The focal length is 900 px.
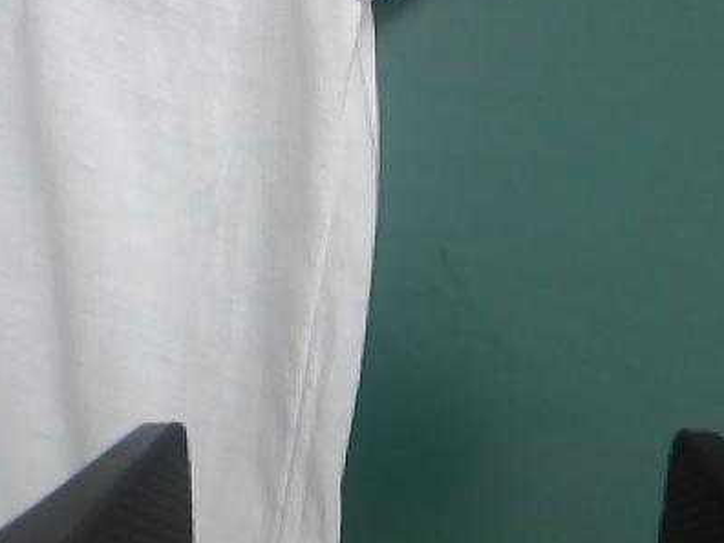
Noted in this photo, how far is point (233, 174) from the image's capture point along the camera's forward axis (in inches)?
9.53

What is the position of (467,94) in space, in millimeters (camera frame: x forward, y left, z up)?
(250, -29, 50)

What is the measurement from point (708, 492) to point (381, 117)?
6.47 inches

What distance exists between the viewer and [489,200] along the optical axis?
0.248 m

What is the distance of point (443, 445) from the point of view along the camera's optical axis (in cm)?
24.1

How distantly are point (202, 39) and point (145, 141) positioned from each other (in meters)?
0.032

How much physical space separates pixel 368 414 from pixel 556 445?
52 mm

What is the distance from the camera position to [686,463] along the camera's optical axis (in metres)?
0.110

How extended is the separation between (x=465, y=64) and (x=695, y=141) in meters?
0.069

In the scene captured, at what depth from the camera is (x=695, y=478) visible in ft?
0.352

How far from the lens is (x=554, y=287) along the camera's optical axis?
24.6 centimetres

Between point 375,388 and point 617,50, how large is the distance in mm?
117

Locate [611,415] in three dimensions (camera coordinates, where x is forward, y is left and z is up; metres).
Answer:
(0.243, -0.068, -0.039)

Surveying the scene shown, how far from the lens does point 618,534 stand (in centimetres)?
24.0

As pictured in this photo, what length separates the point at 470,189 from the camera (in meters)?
0.248

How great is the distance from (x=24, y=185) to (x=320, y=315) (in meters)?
0.084

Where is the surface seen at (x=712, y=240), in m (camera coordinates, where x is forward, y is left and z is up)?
(0.248, -0.098, 0.009)

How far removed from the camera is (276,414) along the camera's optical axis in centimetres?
23.5
